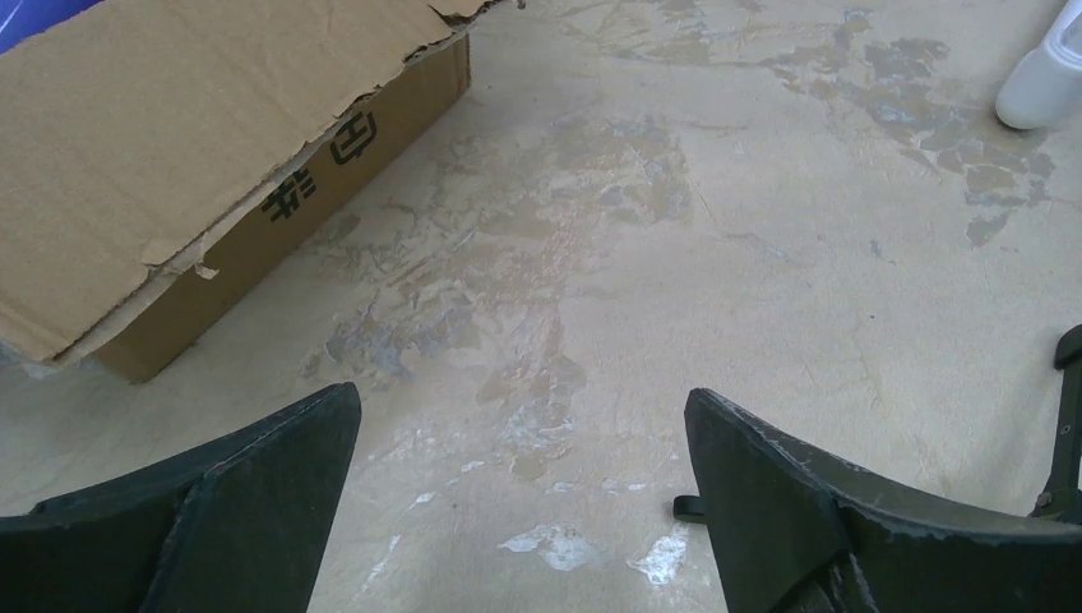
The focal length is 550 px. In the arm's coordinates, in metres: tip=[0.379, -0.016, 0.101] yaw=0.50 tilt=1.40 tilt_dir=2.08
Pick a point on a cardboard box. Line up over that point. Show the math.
Cardboard box: pixel (208, 115)
Going straight down, the gripper lands at: (532, 484)
Offset right in the image ≈ -0.091 m
Offset up in the image ≈ 0.073 m
Image right, in the arm's axes = (cos(yaw), sin(yaw)) = (cos(0.50), sin(0.50)) = (0.878, 0.479)
Image up, in the arm's axes = (-sin(yaw), cos(yaw)) = (-0.479, 0.878)
Move = offset right · image right + offset up · image up = -0.091 · (0.878, 0.479) + 0.073 · (-0.479, 0.878) = (-0.115, 0.021) m
New position = tip + move = (0.379, -0.016) + (-0.115, 0.021) = (0.264, 0.005) m
Length of the move = √((-0.115)² + 0.021²) = 0.117 m
Lined up to begin with (within 0.02 m)? 0.117 ≥ 0.02, so no
